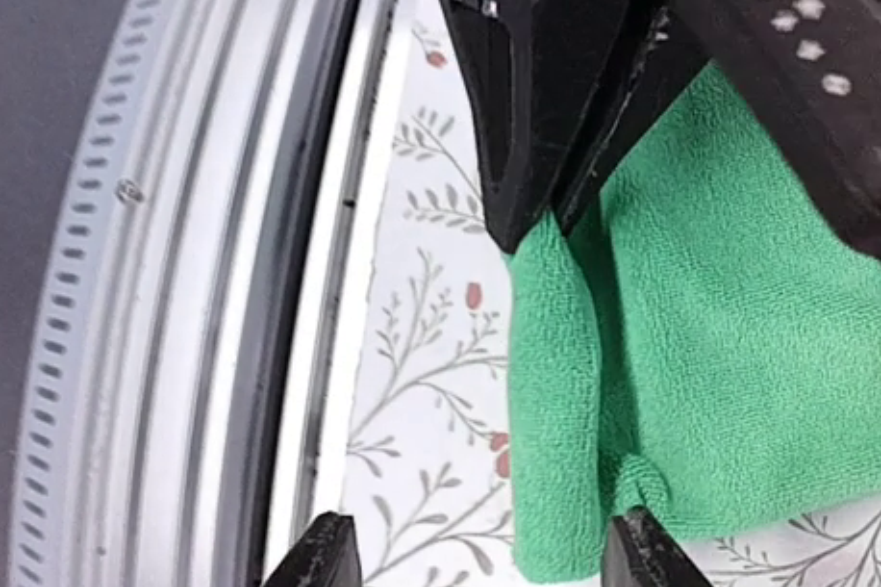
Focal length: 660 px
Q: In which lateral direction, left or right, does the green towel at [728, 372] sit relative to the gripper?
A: Right.
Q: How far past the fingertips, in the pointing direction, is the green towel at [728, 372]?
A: Still 6.2 cm.
